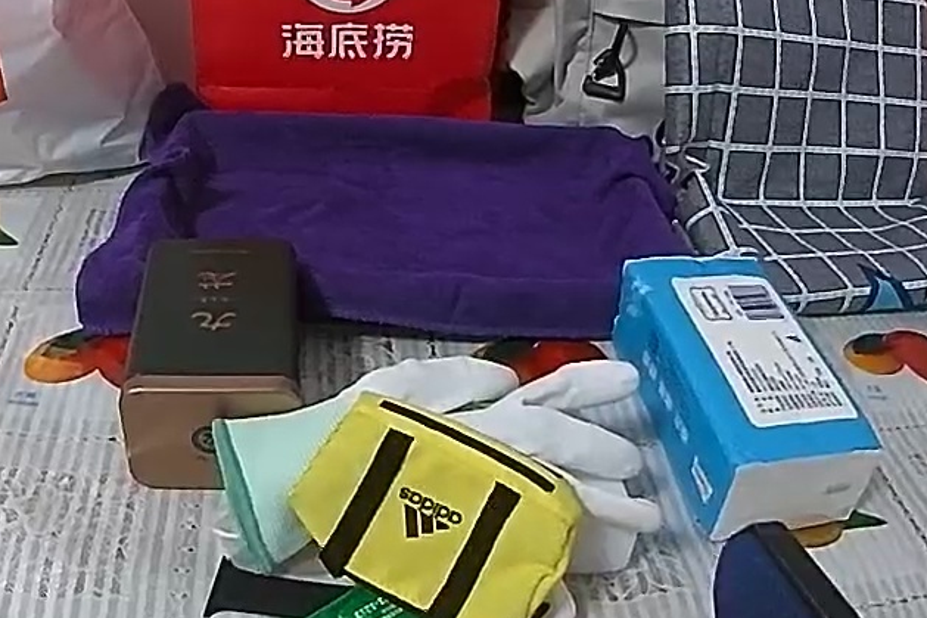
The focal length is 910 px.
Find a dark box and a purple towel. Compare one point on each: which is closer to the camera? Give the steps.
Dark box: pixel (211, 353), depth ~ 40.6 cm
Purple towel: pixel (385, 213), depth ~ 62.0 cm
Depths: 40.6 < 62.0
Closer: dark box
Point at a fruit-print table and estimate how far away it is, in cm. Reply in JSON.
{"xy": [2, 426], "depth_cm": 44.4}
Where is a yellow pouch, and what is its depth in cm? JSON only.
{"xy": [436, 533], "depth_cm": 34.1}
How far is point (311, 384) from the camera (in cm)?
48.4
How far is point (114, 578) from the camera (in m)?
0.368
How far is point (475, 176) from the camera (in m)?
0.665
